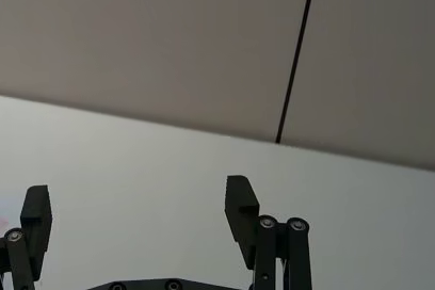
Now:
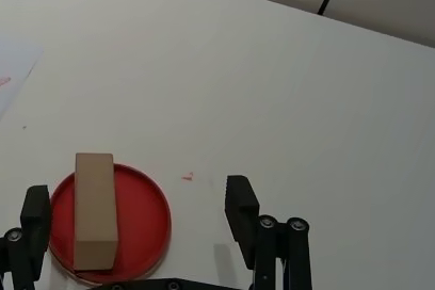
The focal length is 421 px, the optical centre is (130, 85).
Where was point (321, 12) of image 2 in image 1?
[278, 141]
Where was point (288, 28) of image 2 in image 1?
[251, 159]
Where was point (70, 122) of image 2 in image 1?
[76, 265]
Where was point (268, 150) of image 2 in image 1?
[243, 272]
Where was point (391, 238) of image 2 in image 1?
out of view
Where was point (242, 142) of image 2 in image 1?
[221, 266]
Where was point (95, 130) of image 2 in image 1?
[97, 270]
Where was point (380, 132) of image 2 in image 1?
[338, 243]
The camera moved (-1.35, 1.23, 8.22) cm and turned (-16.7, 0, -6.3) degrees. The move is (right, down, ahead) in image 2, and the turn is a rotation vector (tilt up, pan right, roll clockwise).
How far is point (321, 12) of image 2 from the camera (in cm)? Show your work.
In image 1: (278, 141)
Lens distortion: small
With the camera's turn undone = (278, 141) rotated by (16.7, 0, 6.3) degrees = (278, 34)
Disparity in x = 278 - 321 = -43 px
Pixels from centre = 278 - 130 = 148 px
Depth = (focal length × move right - pixels from centre × move ahead) / disparity = (421 × (-1.35) - 148 × 8.22) / (-43) = (-568.35 - 1216.56) / (-43) = -1784.91 / (-43) = 41.5 cm
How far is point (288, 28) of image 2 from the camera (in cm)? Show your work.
In image 1: (251, 159)
Lens distortion: small
With the camera's turn undone = (251, 159) rotated by (16.7, 0, 6.3) degrees = (247, 48)
Disparity in x = 247 - 288 = -41 px
Pixels from centre = 247 - 130 = 117 px
Depth = (focal length × move right - pixels from centre × move ahead) / disparity = (421 × (-1.35) - 117 × 8.22) / (-41) = (-568.35 - 961.74) / (-41) = -1530.09 / (-41) = 37.3 cm
